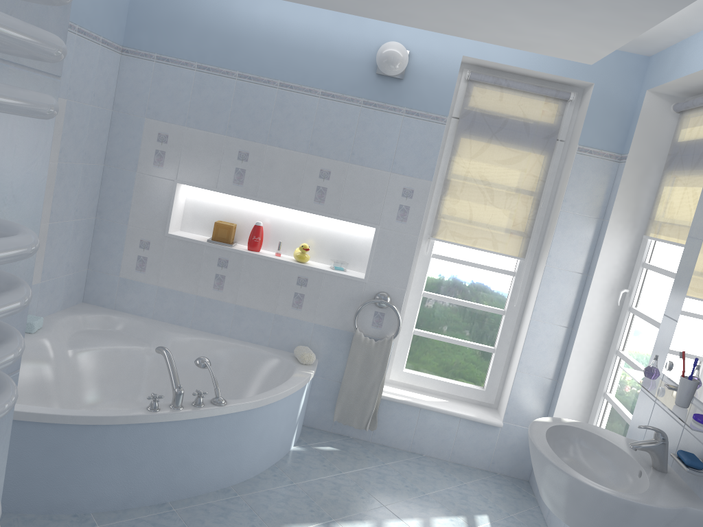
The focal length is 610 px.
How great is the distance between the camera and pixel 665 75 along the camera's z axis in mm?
3105

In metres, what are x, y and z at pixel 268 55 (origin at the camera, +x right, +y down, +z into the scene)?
(-0.49, -1.22, 3.57)

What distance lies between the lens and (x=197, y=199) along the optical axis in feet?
12.8

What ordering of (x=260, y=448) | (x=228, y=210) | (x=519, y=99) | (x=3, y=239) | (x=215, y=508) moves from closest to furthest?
(x=3, y=239) → (x=215, y=508) → (x=260, y=448) → (x=519, y=99) → (x=228, y=210)

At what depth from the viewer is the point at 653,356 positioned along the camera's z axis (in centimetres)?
253

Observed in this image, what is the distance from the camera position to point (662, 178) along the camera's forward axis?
3.29 metres

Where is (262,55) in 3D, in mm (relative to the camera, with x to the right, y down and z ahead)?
(-522, -1219, 3573)

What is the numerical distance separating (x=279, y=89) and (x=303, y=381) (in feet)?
5.58

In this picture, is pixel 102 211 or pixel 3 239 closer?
pixel 3 239

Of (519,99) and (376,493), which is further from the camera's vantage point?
(519,99)

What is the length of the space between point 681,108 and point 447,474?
241 centimetres

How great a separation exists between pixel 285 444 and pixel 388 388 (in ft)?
2.63

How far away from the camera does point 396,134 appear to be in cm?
356

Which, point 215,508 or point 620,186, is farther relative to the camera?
point 620,186

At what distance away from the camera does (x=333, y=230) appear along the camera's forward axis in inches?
152

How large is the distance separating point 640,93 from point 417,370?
2.10 metres

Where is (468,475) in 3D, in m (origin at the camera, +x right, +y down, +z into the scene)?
(0.71, 1.28, 3.67)

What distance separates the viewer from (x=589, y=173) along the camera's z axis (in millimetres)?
3503

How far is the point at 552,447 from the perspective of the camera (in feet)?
7.80

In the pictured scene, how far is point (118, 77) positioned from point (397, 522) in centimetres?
297

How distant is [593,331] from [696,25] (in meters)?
1.66

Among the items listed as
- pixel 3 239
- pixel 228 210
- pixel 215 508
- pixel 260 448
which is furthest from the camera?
pixel 228 210

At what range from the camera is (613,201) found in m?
3.44
